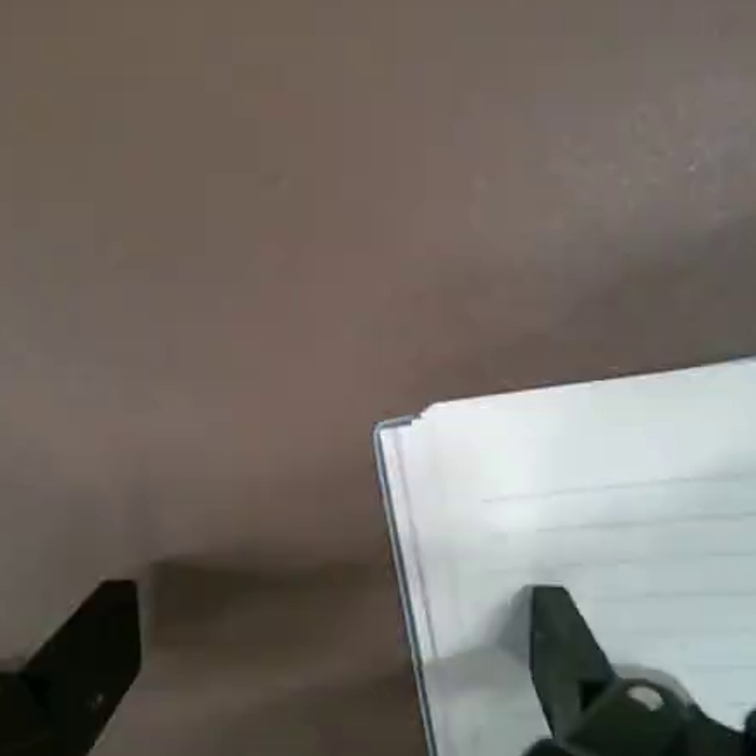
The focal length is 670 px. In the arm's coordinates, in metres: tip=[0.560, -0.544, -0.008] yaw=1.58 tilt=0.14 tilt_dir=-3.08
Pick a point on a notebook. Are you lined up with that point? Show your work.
Notebook: pixel (724, 512)
Going straight down, the gripper lands at: (337, 593)
Offset right in the picture ≈ 0.082 m
Offset up in the picture ≈ 0.021 m
Picture right, in the arm's axes = (cos(yaw), sin(yaw)) = (cos(1.58), sin(1.58)) = (-0.009, 1.000)
Picture up, in the arm's axes = (-sin(yaw), cos(yaw)) = (-1.000, -0.009)
Move = offset right · picture right + offset up · picture up = 0.082 · (-0.009, 1.000) + 0.021 · (-1.000, -0.009) = (-0.022, 0.082) m
New position = tip + move = (0.560, -0.544) + (-0.022, 0.082) = (0.538, -0.462) m
Distance to move = √((-0.022)² + 0.082²) = 0.085 m
Lined up (within 0.02 m)? 0.085 ≥ 0.02, so no
